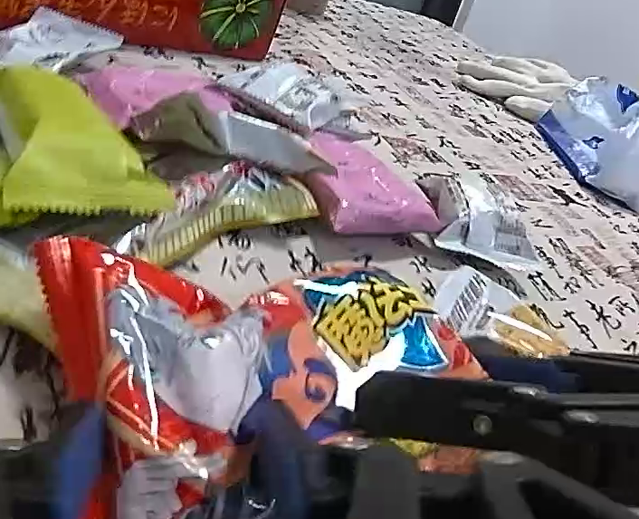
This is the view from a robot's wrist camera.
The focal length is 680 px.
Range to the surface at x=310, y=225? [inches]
13 inches
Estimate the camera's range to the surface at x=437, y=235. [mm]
337 millimetres
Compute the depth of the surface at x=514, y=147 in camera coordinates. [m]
0.57 metres
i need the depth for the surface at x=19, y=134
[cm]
22 centimetres
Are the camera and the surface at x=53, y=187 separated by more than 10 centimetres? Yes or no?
yes
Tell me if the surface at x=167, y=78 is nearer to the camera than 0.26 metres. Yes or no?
no
